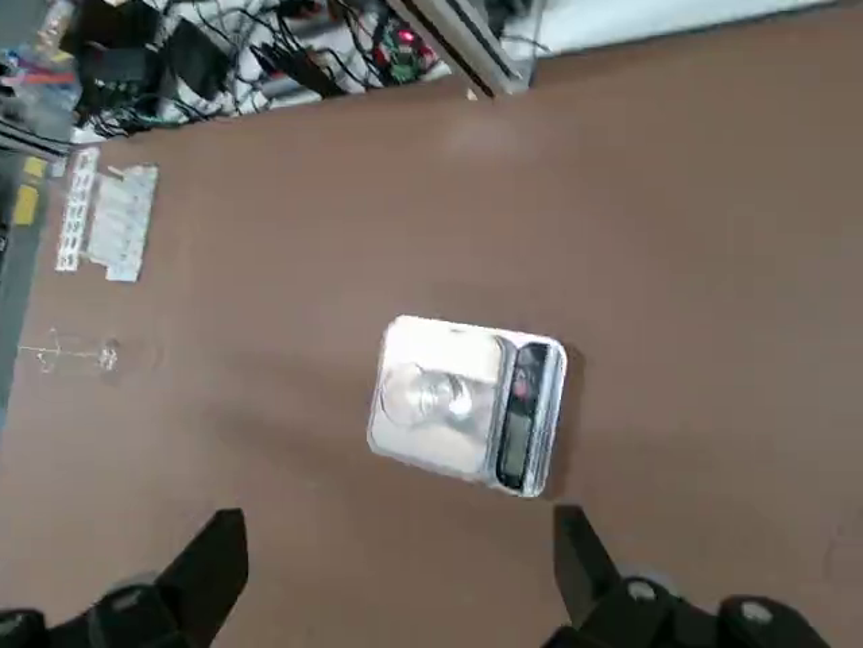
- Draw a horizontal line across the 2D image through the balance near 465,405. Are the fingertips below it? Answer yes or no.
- yes
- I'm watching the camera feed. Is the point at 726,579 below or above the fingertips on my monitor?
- below
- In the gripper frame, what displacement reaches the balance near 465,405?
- 1.5 inches right, then 2.5 inches down, then 13.6 inches forward
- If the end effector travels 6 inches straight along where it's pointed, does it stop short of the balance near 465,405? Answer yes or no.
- yes
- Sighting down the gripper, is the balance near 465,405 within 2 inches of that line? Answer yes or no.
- no
